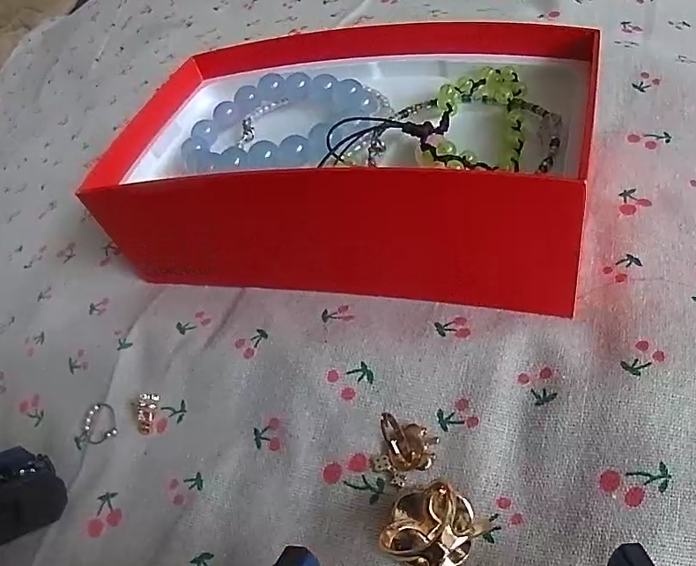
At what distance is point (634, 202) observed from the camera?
0.178m

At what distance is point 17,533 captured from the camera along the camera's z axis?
14.9 cm

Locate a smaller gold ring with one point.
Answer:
(405, 439)

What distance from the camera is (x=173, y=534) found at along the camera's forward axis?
149 millimetres

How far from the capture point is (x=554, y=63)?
0.583ft

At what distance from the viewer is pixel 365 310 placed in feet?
0.586

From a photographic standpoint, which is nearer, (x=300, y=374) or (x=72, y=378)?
(x=300, y=374)

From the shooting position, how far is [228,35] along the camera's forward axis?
1.203 ft

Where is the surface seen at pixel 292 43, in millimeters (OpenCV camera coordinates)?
(-27, -102, 216)

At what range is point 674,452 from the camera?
116mm

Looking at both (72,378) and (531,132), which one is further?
(72,378)

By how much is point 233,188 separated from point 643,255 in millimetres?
132

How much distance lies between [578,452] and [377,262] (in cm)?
8.2

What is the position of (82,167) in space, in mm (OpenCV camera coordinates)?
(-172, -82, 318)

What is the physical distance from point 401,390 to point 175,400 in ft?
0.265

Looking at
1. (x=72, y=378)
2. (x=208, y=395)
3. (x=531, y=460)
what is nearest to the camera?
(x=531, y=460)

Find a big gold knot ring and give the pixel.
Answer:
(433, 525)

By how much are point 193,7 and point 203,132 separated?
0.291 meters

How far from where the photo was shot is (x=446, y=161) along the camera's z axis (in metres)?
0.155
